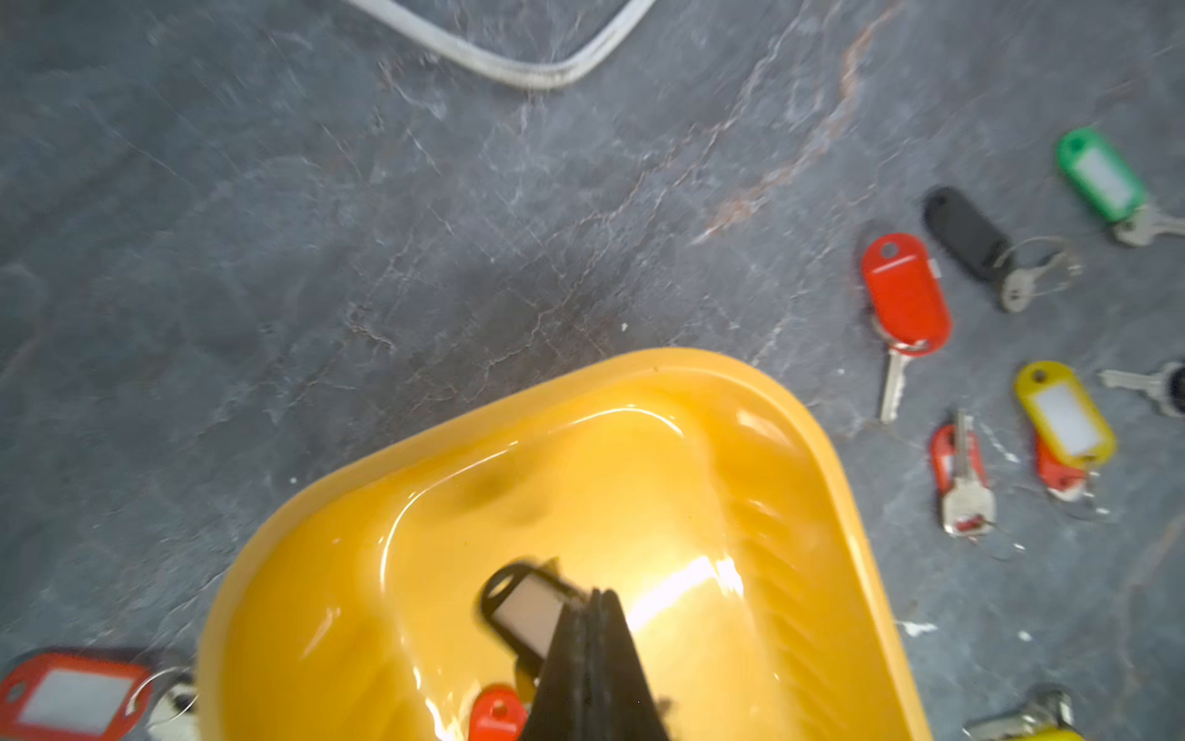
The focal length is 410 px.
> How wide must the gripper open to fit around the black-tagged key at column 964, row 233, in mm?
22 mm
> Longest visible extent of the black-tagged key at column 964, row 233?
Options: 26 mm | 50 mm | 13 mm
50 mm
